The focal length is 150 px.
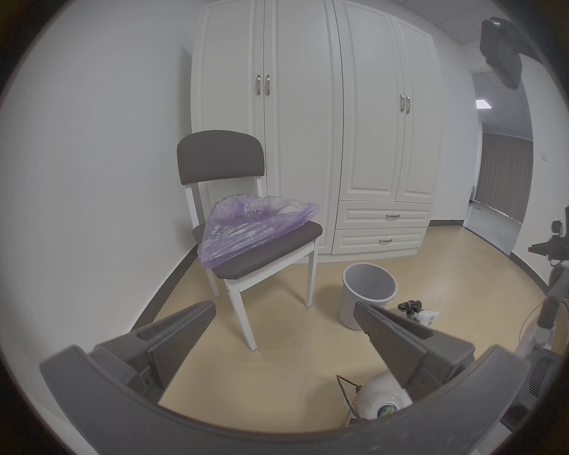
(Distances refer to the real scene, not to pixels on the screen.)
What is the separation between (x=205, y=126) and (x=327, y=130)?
0.63 meters

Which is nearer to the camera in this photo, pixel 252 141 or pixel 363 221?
pixel 252 141

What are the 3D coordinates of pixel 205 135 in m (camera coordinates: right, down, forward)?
(-0.301, -0.354, 0.492)

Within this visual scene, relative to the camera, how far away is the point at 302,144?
2.343ft

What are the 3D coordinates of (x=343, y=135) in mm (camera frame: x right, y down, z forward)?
(305, -478, 691)

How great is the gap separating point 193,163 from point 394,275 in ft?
4.13

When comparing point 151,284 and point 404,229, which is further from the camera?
point 404,229

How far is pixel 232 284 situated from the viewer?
356 millimetres

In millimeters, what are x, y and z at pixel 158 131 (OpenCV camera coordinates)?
(-724, -561, 638)

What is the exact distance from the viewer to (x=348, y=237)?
0.94 m

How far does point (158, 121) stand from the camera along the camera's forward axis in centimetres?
61.1

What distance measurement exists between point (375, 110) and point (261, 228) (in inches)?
34.02

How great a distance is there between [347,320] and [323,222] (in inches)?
21.35

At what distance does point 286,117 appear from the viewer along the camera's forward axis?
2.152 ft

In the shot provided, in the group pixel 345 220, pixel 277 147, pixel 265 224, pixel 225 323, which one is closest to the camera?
pixel 265 224

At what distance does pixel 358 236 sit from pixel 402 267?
1.459 feet

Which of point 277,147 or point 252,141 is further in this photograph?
point 277,147

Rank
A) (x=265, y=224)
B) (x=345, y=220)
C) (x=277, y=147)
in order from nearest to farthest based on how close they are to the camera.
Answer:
(x=265, y=224) < (x=277, y=147) < (x=345, y=220)

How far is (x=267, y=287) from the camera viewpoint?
841 millimetres

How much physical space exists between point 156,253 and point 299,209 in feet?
2.62

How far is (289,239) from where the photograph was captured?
1.487ft

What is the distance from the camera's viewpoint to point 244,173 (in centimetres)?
66.5

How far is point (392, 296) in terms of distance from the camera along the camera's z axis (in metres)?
0.45
